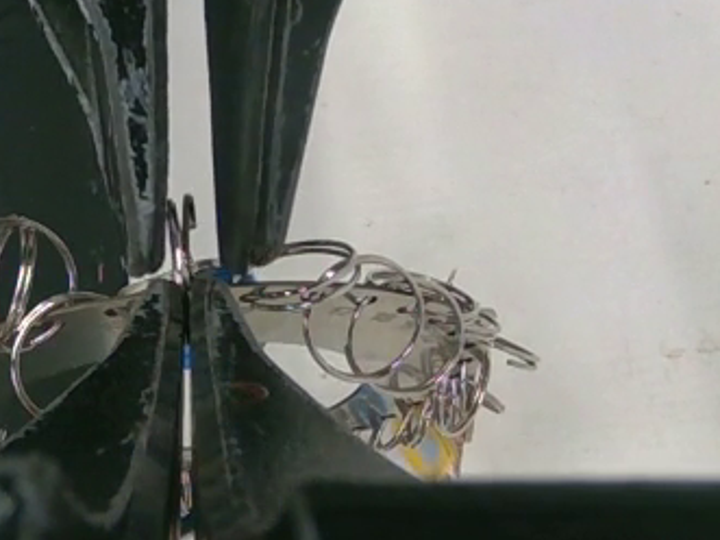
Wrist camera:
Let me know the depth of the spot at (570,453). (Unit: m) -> About 0.332 m from the camera.
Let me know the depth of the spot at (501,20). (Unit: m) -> About 0.398 m from the camera.
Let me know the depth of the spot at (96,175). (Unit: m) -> About 0.365 m from the camera.
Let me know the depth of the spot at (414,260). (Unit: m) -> About 0.356 m from the camera.
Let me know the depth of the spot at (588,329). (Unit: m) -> About 0.348 m from the camera.
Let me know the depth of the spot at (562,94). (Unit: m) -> About 0.384 m from the camera.
